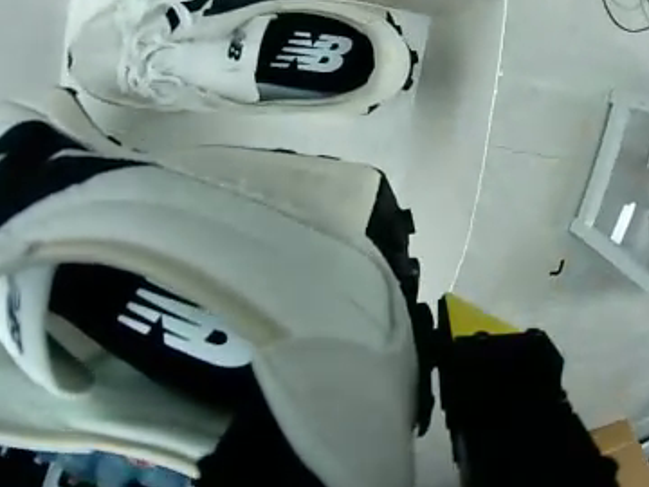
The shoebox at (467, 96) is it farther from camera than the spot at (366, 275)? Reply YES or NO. YES
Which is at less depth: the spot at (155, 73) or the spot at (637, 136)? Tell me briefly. Looks like the spot at (155, 73).
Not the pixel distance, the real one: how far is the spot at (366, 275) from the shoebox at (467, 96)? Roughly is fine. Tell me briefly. approx 0.15 metres
